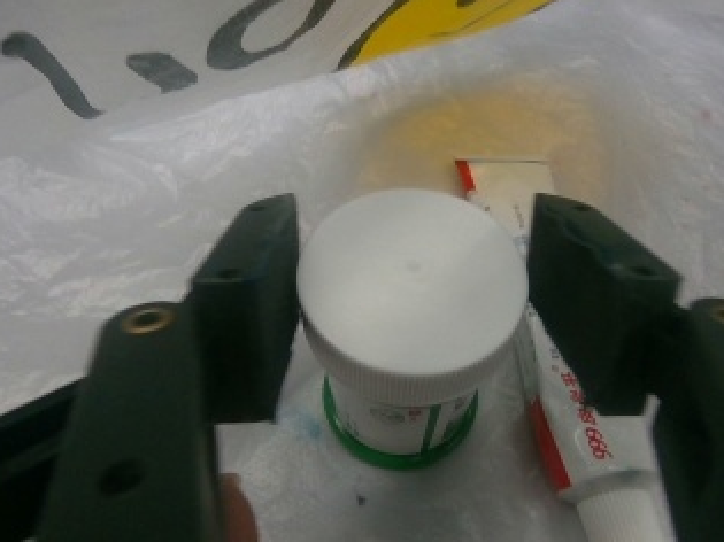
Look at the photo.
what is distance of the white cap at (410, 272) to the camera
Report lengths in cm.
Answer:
That's 7.8 cm.
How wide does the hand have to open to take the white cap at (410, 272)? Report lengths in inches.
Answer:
1.3 in
